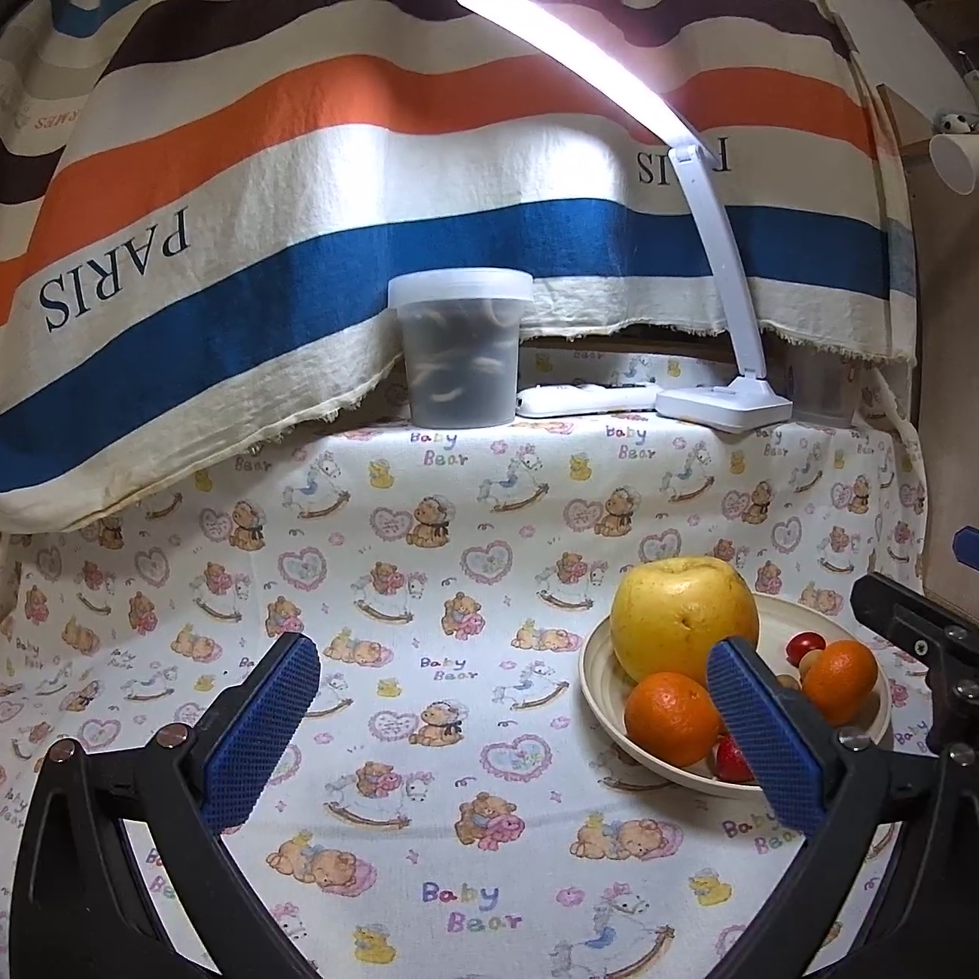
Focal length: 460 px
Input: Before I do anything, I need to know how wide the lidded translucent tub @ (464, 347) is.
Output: Close to 8.1 centimetres.
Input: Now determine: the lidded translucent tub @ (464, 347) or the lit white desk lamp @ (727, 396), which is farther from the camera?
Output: The lit white desk lamp lies farther out.
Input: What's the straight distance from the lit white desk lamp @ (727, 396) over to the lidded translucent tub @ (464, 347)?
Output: My estimate is 21.3 centimetres.
